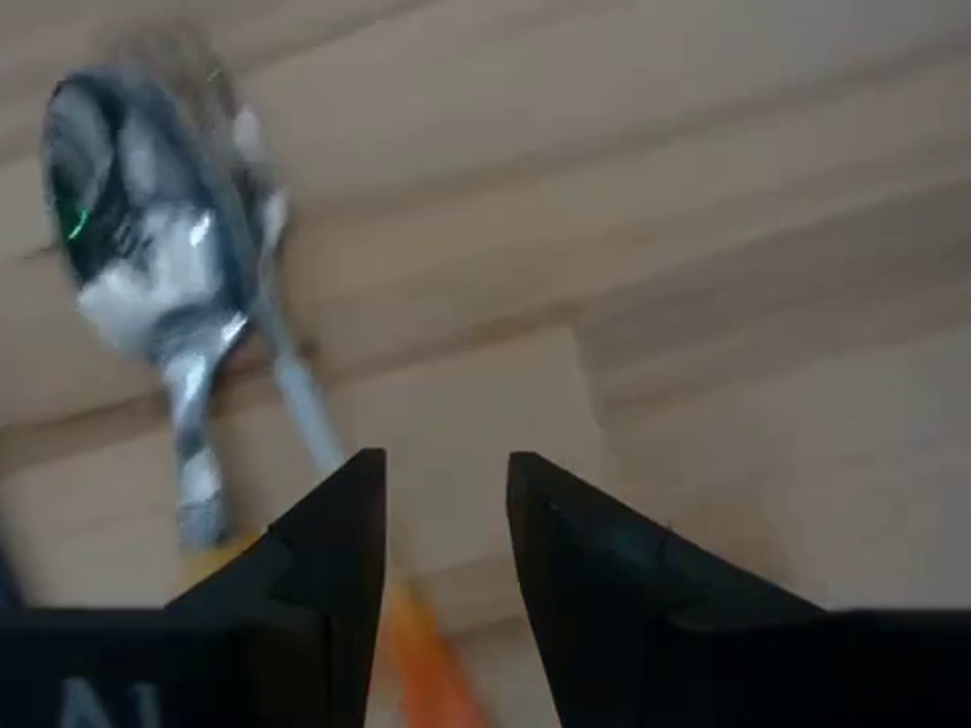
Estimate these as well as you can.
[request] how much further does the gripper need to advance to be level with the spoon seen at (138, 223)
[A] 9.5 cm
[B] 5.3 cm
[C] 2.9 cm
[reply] C
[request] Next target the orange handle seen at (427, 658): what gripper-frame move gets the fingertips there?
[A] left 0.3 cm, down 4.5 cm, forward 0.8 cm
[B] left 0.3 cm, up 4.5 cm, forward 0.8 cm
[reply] A
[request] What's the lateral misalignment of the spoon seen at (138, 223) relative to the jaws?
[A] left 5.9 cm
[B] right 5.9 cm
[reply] A
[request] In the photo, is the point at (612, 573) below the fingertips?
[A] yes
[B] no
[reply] A
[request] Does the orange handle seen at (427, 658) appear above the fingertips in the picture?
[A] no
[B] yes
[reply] A
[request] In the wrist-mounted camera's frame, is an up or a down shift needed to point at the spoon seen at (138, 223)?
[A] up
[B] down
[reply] A
